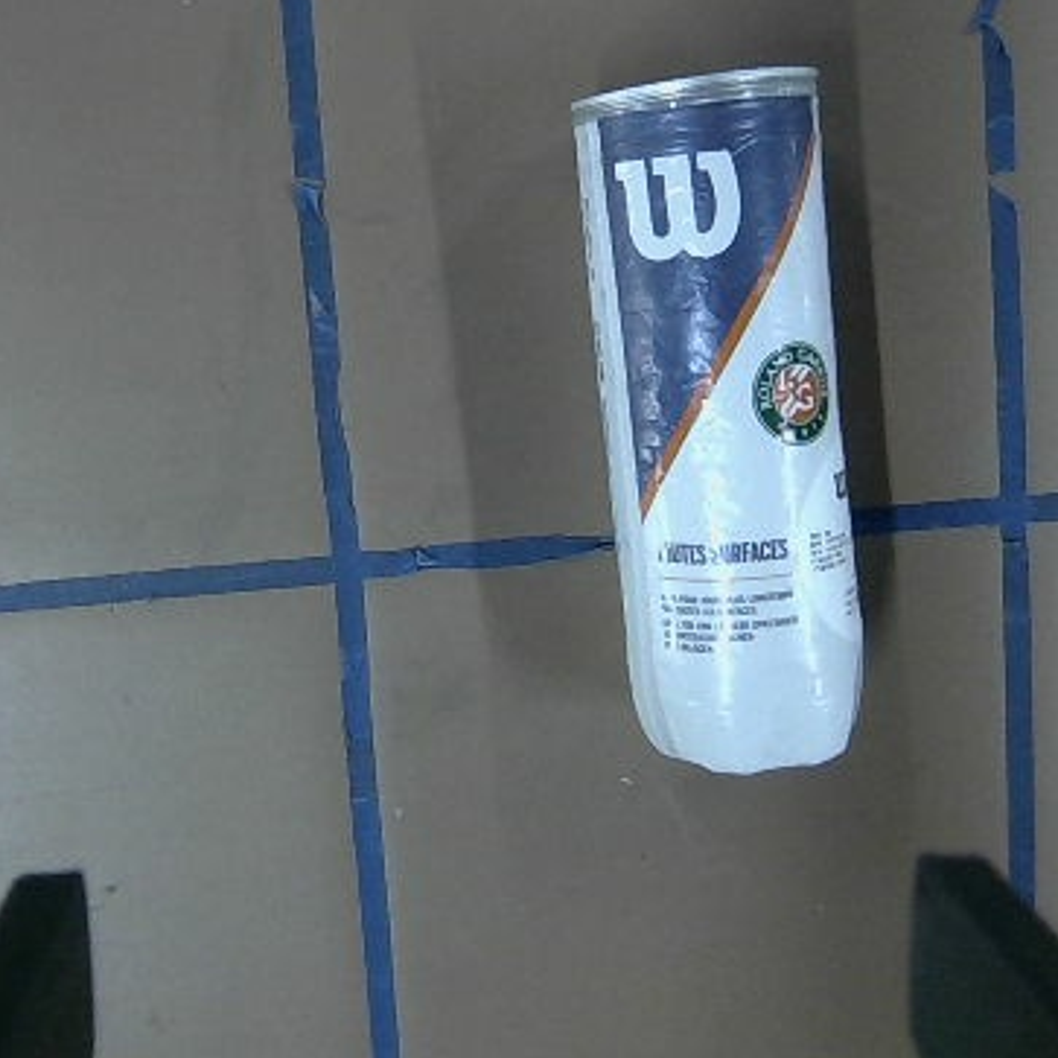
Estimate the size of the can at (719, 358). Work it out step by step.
Real size ~ 21.1 cm
Opposite edges: (692, 77), (759, 771)
Size in pixels = sqrt((759 - 692)**2 + (771 - 77)**2) = 697 px
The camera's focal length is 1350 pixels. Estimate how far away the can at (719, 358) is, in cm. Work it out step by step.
Depth = focal length * real size / size in pixels = 1350 * 21.1 / 697 = 40.9 cm
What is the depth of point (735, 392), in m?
0.400
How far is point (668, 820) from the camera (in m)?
0.487
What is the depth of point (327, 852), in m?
0.484
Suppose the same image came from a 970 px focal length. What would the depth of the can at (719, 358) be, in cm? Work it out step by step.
Depth = focal length * real size / size in pixels = 970 * 21.1 / 697 = 29.4 cm
